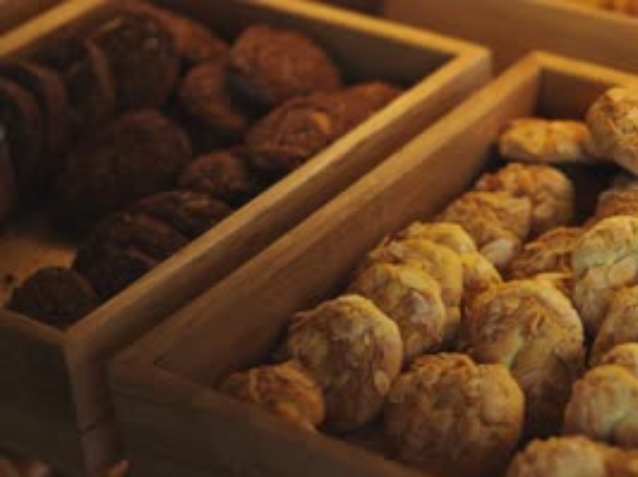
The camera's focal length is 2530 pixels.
What is the length of the dark brown cookie at (118, 168) at its widest or tallest, whichever is longer?
[A] 1.3ft
[B] 0.6ft
[C] 0.3ft
[C] 0.3ft
i need the depth for the dark brown cookie at (118, 168)
[A] 7.8ft
[B] 4.9ft
[B] 4.9ft
